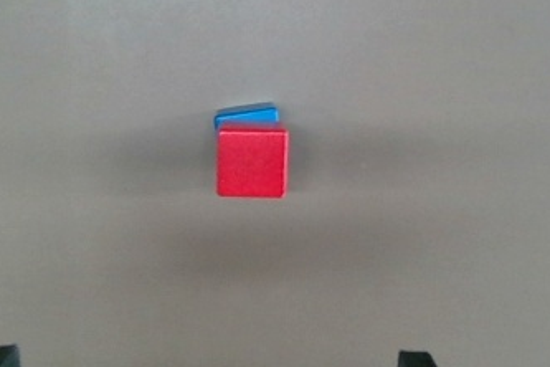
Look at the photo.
How far away is the blue block located at column 250, row 113 from the hand's fingertips? Roughly is fine.
=> 34 cm
What's the lateral misalignment of the red block located at column 250, row 149 relative to the jaws? Roughly is fine.
=> right 1 cm
In gripper-forward terms, how far away is the red block located at column 250, row 149 from the tips? Roughly is fine.
=> 29 cm
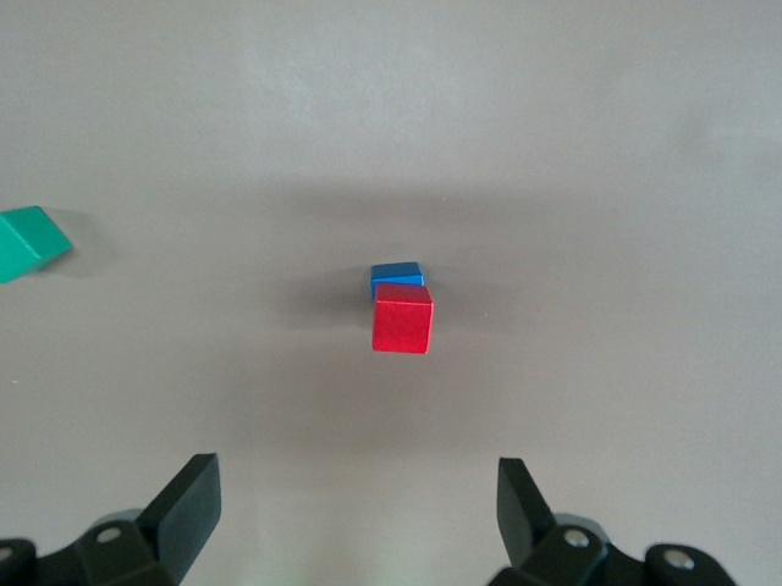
How far away is the red block located at column 403, row 305 from the hand's fingertips? Roughly is fine.
=> 24 cm
What's the lateral misalignment of the green block located at column 33, row 241 relative to the jaws? Roughly is fine.
=> left 31 cm
In gripper-forward terms, how far away is the blue block located at column 403, row 274 from the tips? Roughly is fine.
=> 30 cm
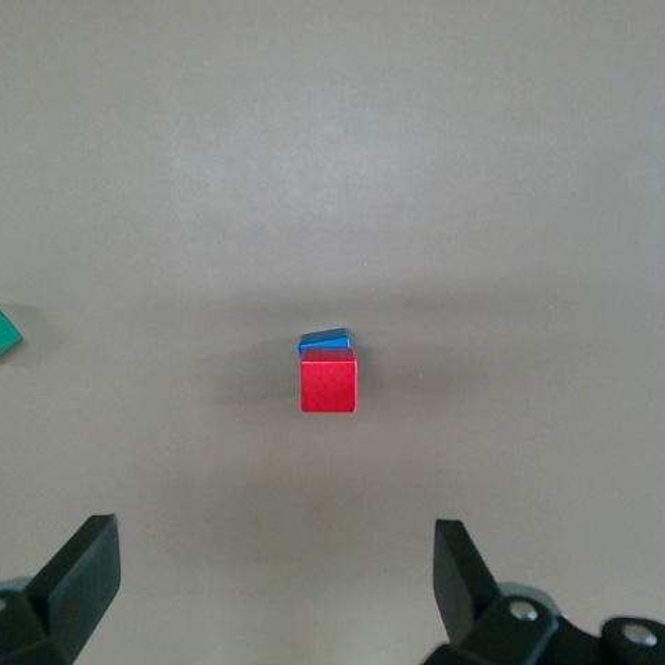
How far away is the red block located at column 330, row 374 from the hand's fingertips? Roughly is fine.
=> 31 cm
What's the lateral misalignment of the blue block located at column 335, row 338 relative to the jaws? Roughly is fine.
=> right 3 cm
In gripper-forward terms, how far away is the blue block located at column 335, row 338 from the tips? Roughly is fine.
=> 37 cm
